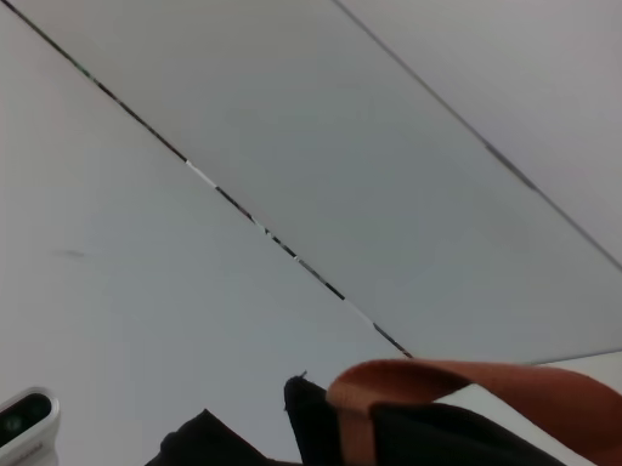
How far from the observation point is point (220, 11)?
2.041 ft

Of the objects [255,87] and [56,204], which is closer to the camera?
[255,87]

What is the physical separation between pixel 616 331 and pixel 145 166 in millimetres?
538

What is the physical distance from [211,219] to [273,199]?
0.099 metres

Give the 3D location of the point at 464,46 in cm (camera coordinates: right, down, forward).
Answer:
(10.1, -12.3, 48.7)

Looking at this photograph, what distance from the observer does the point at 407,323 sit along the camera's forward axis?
2.745ft

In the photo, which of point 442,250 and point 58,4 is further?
point 58,4

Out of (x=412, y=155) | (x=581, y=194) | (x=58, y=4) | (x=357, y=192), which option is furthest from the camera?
(x=58, y=4)

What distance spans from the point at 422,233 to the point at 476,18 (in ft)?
0.842

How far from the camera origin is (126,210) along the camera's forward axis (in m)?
0.844

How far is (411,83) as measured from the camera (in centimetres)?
54.4

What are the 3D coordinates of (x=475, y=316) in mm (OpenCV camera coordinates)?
(165, 83, 733)

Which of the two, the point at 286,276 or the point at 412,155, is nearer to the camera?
the point at 412,155

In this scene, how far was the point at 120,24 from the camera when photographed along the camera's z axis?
0.740 meters

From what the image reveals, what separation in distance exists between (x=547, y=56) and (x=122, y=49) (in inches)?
18.67

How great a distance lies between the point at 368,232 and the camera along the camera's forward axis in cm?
74.0

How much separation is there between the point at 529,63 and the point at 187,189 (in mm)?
500

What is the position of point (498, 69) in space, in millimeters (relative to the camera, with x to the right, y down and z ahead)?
(123, -107, 484)

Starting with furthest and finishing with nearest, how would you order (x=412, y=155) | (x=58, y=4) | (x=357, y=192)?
(x=58, y=4)
(x=357, y=192)
(x=412, y=155)

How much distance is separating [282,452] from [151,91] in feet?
1.402

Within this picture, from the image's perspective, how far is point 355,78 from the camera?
1.898ft

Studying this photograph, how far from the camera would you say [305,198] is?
770 mm

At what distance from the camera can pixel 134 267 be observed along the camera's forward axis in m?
0.831
